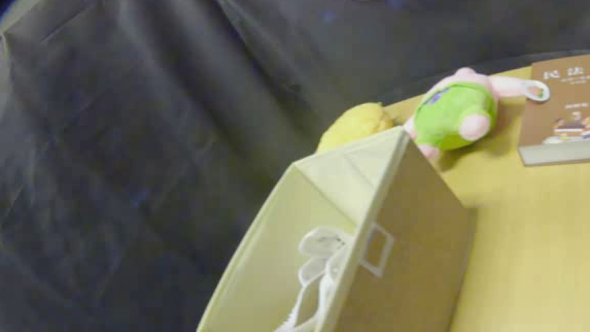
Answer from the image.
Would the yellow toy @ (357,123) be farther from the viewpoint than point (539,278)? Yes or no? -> Yes
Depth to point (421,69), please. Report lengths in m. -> Around 0.854 m
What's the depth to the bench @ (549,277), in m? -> Around 0.233 m
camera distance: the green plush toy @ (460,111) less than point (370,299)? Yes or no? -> No
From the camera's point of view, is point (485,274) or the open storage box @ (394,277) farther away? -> Point (485,274)
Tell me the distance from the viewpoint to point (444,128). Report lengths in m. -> Around 0.435 m
